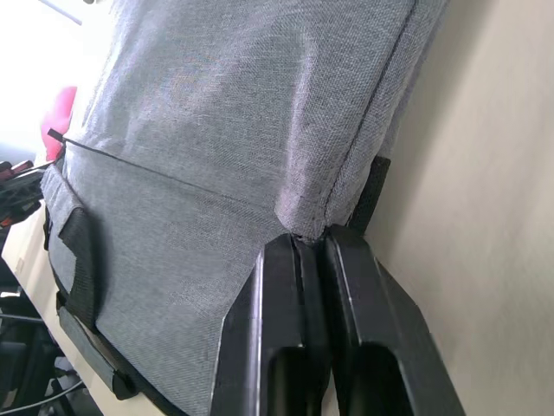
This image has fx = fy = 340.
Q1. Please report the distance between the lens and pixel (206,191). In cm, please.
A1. 12.3 cm

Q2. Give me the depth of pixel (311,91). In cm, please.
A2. 9.2 cm

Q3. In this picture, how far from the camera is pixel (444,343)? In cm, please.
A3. 9.6 cm

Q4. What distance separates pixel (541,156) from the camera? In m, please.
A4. 0.091 m

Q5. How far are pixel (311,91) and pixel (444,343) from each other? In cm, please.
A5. 8.0 cm

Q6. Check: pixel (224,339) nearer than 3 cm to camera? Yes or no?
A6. no

